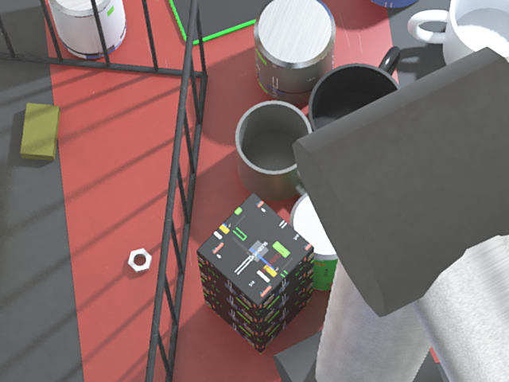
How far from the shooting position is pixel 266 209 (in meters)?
1.765

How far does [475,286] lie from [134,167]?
923 millimetres

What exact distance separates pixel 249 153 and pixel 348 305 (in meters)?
0.644

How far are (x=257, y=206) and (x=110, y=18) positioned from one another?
275 millimetres

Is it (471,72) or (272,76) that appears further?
(272,76)

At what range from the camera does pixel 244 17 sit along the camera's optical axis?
2011mm

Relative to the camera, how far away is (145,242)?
195.9 centimetres

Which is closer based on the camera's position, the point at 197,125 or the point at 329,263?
the point at 329,263

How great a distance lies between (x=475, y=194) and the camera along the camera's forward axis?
107.3cm

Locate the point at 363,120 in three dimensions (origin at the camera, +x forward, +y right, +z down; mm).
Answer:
(1095, 57, -37)

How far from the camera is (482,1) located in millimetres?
1998

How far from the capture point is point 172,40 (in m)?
2.014

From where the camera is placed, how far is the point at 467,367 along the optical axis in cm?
110.5

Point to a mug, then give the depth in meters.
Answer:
[472,24], 2.011 meters

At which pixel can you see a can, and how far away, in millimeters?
(293, 48), 1893 millimeters

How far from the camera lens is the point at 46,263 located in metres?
1.956

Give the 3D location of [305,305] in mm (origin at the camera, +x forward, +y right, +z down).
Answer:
(1935, 47, 105)

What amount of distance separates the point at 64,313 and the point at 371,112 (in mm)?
889
